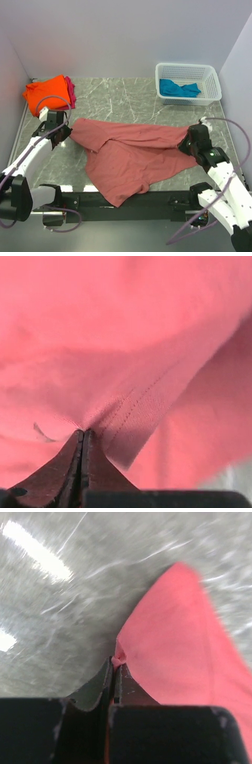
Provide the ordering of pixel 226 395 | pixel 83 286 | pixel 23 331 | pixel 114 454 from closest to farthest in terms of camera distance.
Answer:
pixel 114 454 → pixel 226 395 → pixel 83 286 → pixel 23 331

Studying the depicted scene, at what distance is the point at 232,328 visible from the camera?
0.729 feet

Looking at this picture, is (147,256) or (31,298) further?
(31,298)

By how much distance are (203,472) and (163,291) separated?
14.7 centimetres

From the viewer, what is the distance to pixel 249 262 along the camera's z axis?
0.212 m

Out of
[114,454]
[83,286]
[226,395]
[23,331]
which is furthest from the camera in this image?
[23,331]

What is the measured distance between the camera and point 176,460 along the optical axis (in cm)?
25.1

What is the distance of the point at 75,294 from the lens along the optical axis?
10.25 inches

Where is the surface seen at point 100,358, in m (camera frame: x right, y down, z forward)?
(-0.023, -0.021, 0.260)

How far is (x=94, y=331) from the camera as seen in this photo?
25.9 centimetres

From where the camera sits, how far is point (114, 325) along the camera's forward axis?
0.252 meters

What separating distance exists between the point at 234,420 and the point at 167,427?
52 millimetres

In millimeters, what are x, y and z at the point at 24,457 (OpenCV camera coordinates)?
(-104, 77, 293)

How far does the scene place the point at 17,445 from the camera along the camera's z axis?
293 millimetres

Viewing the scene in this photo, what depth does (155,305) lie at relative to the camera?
23.7 cm

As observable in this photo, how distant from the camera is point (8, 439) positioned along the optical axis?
294 mm

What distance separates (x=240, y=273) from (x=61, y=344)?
0.501 ft

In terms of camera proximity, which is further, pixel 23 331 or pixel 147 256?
pixel 23 331

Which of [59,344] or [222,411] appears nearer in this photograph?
[222,411]

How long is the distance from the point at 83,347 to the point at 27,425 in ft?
0.310

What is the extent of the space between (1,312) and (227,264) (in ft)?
0.665

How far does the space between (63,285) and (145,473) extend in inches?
7.13

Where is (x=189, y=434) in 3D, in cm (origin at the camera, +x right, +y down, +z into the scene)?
(5.1, 4.3, 24.6)
